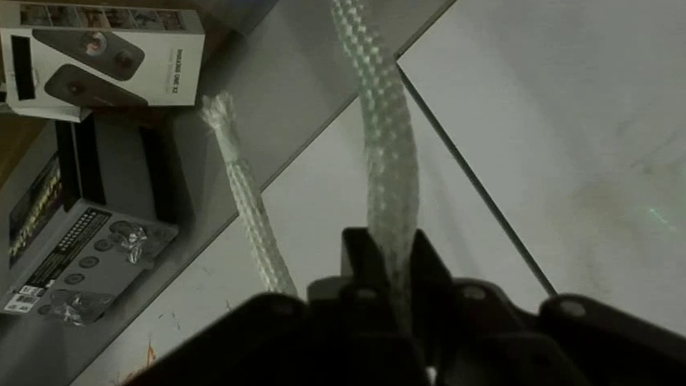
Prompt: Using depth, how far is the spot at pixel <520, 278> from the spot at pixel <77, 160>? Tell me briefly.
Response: Best guess: 510 mm.

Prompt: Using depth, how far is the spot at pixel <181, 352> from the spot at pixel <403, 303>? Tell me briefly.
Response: Best guess: 65 mm.

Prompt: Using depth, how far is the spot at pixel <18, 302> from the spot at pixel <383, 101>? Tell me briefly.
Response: Best guess: 723 mm.

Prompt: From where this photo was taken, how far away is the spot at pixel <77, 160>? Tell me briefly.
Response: 682 mm, roughly.

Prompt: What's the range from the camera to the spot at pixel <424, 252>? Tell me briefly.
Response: About 154 mm from the camera.

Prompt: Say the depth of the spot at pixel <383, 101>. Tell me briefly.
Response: Maybe 178 mm.

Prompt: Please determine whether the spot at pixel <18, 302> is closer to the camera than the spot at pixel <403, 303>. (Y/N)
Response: N.

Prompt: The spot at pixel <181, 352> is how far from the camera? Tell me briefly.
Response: About 103 mm.

